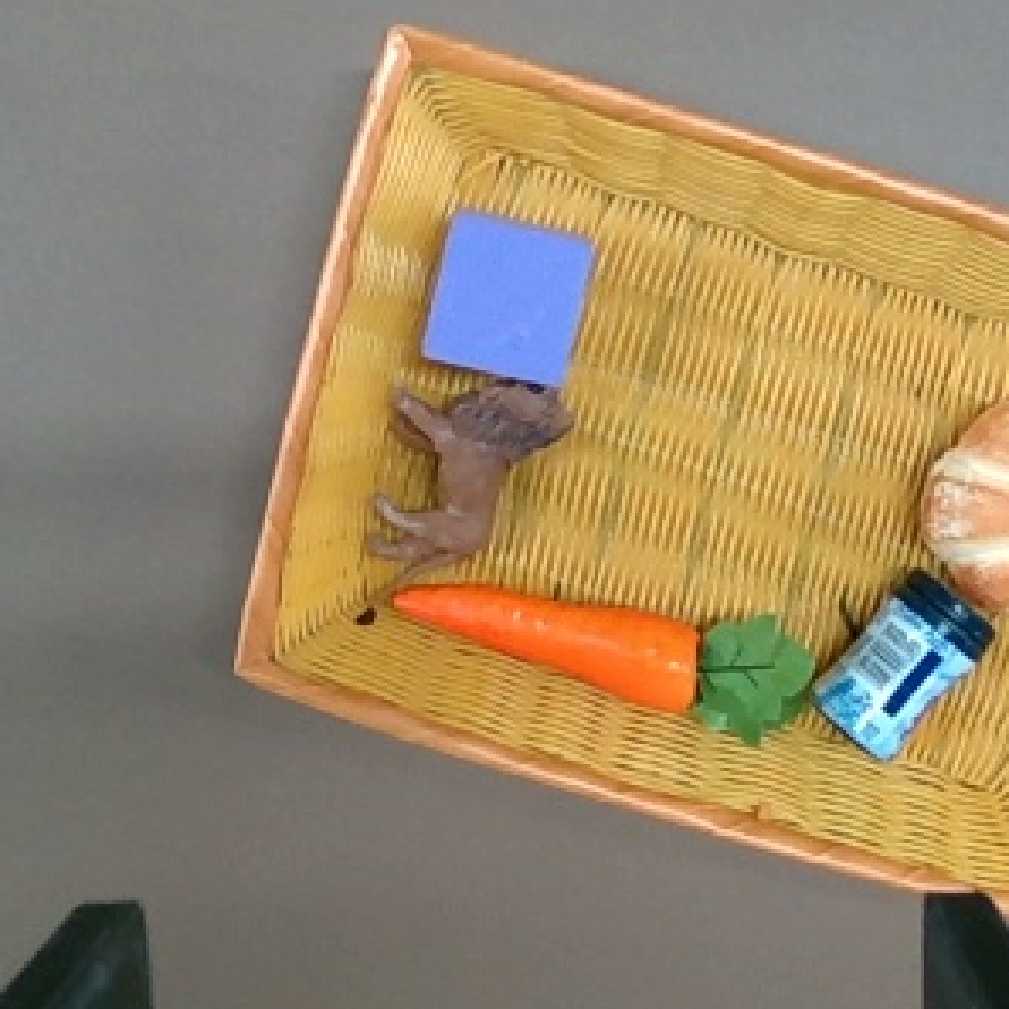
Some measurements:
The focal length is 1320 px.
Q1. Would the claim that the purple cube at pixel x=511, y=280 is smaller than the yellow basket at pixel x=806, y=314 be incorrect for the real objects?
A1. No

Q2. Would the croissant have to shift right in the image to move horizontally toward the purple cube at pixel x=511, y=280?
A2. No

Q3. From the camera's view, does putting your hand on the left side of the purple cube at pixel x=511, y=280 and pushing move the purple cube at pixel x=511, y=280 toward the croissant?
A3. Yes

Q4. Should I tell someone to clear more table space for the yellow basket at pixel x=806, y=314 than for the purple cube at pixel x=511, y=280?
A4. Yes

